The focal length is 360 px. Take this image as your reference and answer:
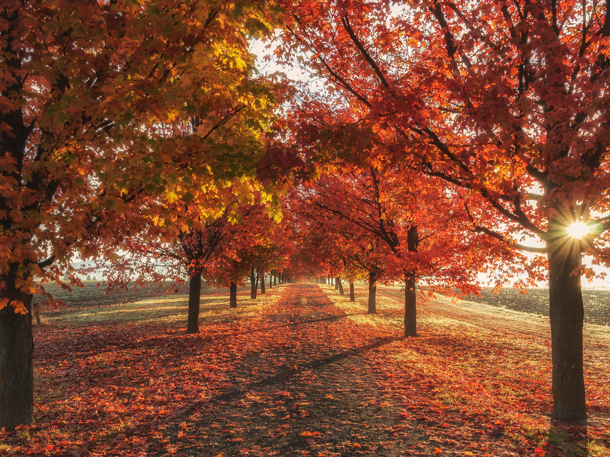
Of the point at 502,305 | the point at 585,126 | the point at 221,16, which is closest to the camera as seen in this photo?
the point at 585,126

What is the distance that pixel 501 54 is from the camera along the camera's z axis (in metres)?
5.67

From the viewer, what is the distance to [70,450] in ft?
18.5

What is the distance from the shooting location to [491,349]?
1400cm

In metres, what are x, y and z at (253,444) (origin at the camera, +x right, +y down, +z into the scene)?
(-0.84, 3.51, 5.77)

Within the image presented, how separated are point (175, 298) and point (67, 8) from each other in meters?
46.5

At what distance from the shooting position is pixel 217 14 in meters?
5.84

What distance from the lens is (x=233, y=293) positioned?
28826mm

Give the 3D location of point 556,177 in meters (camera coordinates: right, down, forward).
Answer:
(3.81, -0.77, 5.41)

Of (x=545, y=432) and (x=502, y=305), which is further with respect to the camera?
(x=502, y=305)

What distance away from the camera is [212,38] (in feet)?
19.5

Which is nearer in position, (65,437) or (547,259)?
(65,437)

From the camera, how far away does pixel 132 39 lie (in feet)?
18.8

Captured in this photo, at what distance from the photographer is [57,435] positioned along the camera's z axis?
6127mm

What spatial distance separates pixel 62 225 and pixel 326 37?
611 centimetres

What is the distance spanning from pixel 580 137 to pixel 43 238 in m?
8.09

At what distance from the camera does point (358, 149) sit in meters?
6.13

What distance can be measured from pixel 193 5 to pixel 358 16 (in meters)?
3.12

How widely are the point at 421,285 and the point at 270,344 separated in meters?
6.63

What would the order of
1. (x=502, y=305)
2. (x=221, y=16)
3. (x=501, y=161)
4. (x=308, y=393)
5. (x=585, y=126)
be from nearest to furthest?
1. (x=585, y=126)
2. (x=221, y=16)
3. (x=501, y=161)
4. (x=308, y=393)
5. (x=502, y=305)

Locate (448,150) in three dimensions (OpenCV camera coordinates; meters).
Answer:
(2.71, -1.48, 6.75)

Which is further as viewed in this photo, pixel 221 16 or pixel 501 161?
pixel 501 161

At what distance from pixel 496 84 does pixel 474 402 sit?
6.41 m
